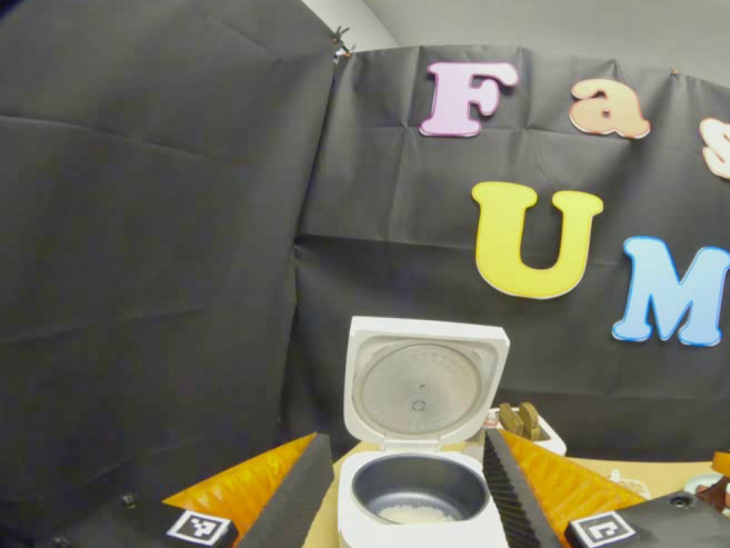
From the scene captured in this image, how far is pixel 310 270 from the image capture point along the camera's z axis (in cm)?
112.9

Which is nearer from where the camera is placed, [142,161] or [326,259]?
[142,161]

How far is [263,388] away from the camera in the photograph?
39.64 inches

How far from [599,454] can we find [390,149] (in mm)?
1259

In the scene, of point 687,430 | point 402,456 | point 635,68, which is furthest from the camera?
point 635,68

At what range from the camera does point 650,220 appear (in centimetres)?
73.4

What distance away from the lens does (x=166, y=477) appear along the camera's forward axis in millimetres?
645

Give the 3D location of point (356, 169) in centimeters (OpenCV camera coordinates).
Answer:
(-3.6, -38.7, 111.5)

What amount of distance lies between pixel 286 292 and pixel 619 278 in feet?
3.246

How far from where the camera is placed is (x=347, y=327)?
3.483ft

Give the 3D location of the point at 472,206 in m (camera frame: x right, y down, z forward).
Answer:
(0.302, -0.222, 0.958)

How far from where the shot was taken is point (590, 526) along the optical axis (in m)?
0.052

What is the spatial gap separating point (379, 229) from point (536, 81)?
2.553 ft

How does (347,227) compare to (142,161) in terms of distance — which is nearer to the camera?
(142,161)

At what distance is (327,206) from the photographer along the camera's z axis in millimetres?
1129

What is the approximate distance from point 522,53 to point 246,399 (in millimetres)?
1579

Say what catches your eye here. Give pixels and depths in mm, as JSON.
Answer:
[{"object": "white rice cooker", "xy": [423, 547], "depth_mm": 283}]

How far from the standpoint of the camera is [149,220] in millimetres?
661
